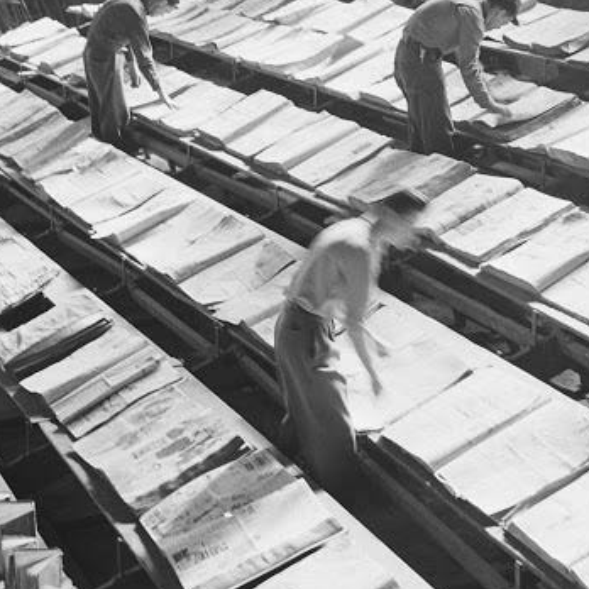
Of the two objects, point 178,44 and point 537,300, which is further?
point 178,44

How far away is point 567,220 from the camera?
809cm

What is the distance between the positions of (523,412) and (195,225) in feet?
11.8

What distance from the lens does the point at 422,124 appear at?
31.6 feet

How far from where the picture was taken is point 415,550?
7.03 m

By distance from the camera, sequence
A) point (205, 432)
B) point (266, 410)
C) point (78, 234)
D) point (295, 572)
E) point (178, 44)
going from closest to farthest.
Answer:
point (295, 572), point (205, 432), point (266, 410), point (78, 234), point (178, 44)

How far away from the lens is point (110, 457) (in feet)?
23.3

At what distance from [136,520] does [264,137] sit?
181 inches

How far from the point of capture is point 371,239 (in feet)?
20.2

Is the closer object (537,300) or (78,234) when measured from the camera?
(537,300)

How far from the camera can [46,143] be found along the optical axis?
12083mm

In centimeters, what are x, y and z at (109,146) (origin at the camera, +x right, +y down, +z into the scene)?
(-146, -117, 1143)

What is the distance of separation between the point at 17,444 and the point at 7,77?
7.36m

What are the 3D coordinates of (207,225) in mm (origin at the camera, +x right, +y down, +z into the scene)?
(-565, -446, 9424)

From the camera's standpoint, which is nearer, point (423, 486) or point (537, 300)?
point (423, 486)

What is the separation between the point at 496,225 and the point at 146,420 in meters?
2.34

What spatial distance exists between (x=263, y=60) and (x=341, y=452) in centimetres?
616

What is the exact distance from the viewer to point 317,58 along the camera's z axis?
38.7 ft

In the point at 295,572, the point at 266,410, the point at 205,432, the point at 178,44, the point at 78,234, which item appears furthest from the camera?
the point at 178,44

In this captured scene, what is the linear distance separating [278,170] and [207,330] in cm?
162

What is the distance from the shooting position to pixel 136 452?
7057mm

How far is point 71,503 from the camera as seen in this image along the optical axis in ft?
26.2

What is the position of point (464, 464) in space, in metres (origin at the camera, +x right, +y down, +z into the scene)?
(0.73, 0.73, 6.21)
